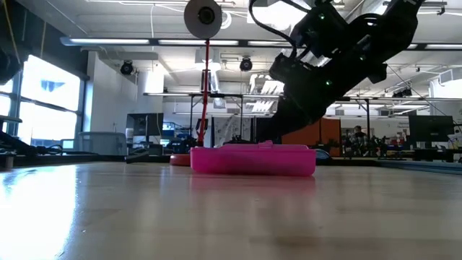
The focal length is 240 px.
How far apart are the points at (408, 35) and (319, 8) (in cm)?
13.1
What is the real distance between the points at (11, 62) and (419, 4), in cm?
52.9
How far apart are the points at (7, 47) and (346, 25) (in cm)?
42.0
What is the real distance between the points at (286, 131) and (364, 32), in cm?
18.2
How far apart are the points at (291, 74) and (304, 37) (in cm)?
6.4
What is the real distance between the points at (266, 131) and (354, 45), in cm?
18.4
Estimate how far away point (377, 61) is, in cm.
34.6
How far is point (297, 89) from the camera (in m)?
0.29
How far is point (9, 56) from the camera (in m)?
0.21
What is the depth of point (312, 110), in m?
0.29
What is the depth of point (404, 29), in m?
0.33
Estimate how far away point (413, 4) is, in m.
0.36
